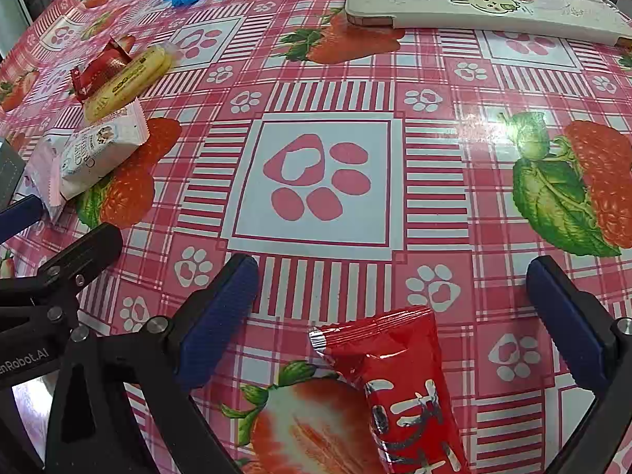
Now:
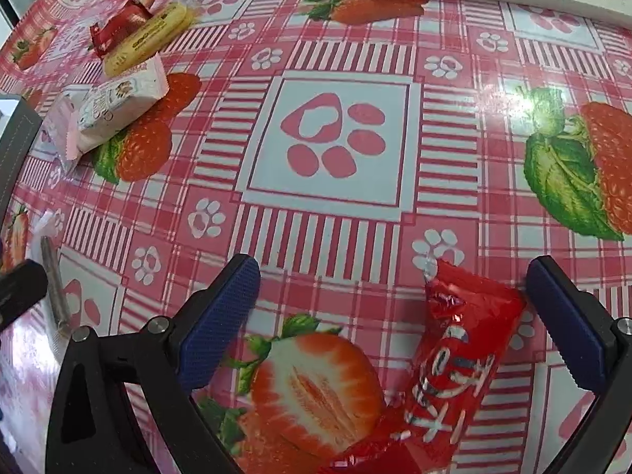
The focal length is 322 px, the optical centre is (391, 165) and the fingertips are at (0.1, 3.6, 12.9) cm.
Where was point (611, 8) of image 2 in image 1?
[585, 25]
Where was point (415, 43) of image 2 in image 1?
[393, 79]
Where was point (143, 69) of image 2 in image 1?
[123, 115]
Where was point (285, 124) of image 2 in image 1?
[267, 168]
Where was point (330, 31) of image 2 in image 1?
[308, 72]
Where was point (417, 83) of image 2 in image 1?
[398, 119]
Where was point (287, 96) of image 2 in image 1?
[267, 139]
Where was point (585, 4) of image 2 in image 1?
[559, 24]
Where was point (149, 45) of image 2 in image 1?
[129, 90]
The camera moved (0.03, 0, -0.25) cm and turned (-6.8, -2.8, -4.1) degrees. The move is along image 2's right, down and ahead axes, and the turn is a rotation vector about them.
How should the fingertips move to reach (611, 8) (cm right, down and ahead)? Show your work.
Same point in image 1: (585, 25)
Lens distortion: too large to triangulate
Estimated depth ≈ 18.1 cm
Right of the camera ≈ 16.8 cm
Down from the camera ≈ -12.0 cm
From the fingertips = (right, down, depth) − fingertips = (16.8, -12.0, 18.1) − (0.1, 3.6, 12.9) = (16.7, -15.6, 5.2) cm
Is that point where the fingertips would close? no
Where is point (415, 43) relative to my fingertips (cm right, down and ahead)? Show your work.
Same point in image 1: (393, 79)
Lens distortion: small
With the camera's turn undone = (393, 79) rotated by (6.8, 2.8, 4.1) degrees = (417, 37)
Parallax in y = 37 − 43 = -6 px, too small to triangulate
Estimated depth ≈ 16.7 cm
Right of the camera ≈ 1.3 cm
Down from the camera ≈ -6.6 cm
From the fingertips = (right, down, depth) − fingertips = (1.3, -6.6, 16.7) − (0.1, 3.6, 12.9) = (1.2, -10.2, 3.8) cm
Is that point where the fingertips would close? no
